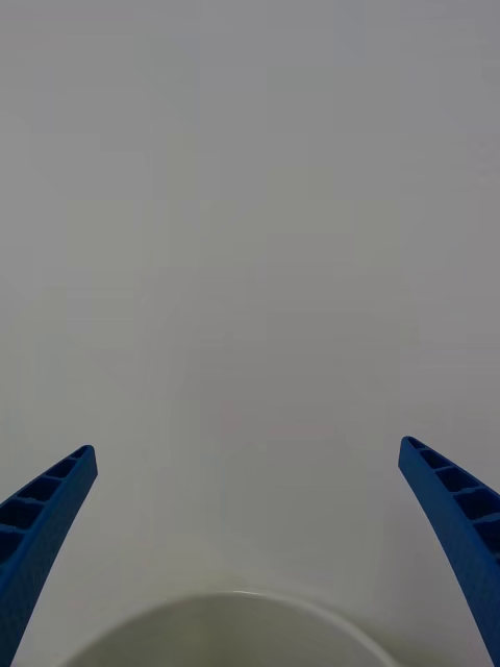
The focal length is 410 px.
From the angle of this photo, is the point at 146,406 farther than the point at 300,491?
Yes

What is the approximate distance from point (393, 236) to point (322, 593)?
202 mm

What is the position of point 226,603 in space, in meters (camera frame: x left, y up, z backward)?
(0.013, -0.158, -0.237)

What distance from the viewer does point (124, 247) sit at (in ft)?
0.927

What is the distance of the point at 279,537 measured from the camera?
23.3 cm

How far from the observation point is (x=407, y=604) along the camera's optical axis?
21.3cm

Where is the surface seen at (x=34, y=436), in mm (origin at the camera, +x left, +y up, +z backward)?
(157, -75, -298)

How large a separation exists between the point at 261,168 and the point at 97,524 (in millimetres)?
264

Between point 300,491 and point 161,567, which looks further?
point 161,567

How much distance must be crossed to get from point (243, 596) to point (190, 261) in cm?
20.6

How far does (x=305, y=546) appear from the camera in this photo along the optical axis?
22.9cm

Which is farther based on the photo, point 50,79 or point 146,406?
point 50,79

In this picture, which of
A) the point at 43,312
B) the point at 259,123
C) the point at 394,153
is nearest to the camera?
the point at 394,153

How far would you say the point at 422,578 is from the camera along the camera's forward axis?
212mm

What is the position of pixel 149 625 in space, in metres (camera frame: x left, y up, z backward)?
(0.057, -0.169, -0.234)

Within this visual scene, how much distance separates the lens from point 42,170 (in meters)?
0.309

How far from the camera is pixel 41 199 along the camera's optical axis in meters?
0.308

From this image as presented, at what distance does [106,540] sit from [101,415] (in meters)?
0.087

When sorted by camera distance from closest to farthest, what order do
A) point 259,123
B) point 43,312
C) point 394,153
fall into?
point 394,153
point 259,123
point 43,312

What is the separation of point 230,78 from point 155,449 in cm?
24.5

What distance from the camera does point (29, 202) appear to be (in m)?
0.311

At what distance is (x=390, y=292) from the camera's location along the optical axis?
224 millimetres

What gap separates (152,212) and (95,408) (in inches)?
5.51
